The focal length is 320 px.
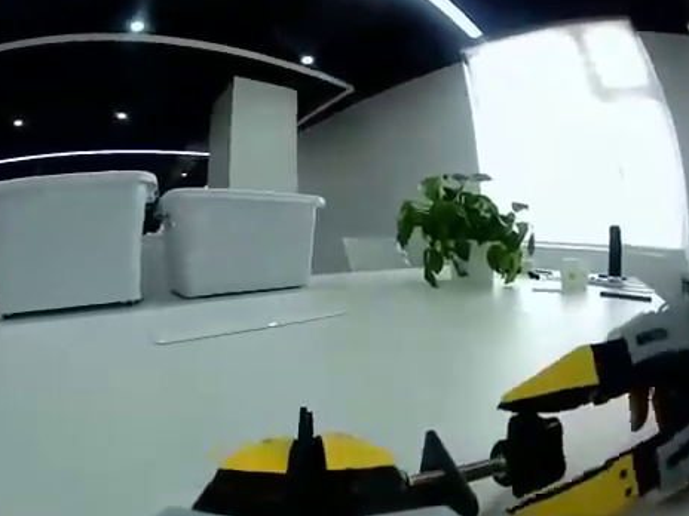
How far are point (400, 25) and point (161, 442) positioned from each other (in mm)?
3347

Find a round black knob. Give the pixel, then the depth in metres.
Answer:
(532, 454), 0.086 metres

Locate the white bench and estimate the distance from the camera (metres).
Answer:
[91,414], 0.142 metres

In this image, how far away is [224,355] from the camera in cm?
29.6

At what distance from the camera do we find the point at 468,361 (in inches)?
10.94

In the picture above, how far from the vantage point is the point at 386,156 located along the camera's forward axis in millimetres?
3238

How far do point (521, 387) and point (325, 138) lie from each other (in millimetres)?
4296

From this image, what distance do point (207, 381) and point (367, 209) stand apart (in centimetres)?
334.5

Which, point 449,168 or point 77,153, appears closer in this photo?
point 449,168

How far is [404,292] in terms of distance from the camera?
72.2cm

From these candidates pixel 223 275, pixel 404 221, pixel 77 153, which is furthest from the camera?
pixel 77 153

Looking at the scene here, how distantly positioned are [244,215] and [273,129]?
8.699ft

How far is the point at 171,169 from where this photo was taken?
488.7 centimetres

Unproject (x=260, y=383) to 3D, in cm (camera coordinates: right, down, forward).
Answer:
(-6.6, 10.1, 23.1)

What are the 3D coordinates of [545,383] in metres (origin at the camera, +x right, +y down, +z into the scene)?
(0.088, 0.050, 0.106)

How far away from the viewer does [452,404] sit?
0.640 ft

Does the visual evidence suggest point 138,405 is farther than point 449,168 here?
No

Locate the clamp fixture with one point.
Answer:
(314,476)

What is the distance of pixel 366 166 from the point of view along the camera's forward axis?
3.488m

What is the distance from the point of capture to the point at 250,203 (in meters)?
0.687

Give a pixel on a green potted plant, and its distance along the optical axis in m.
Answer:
(465,226), 0.780 m
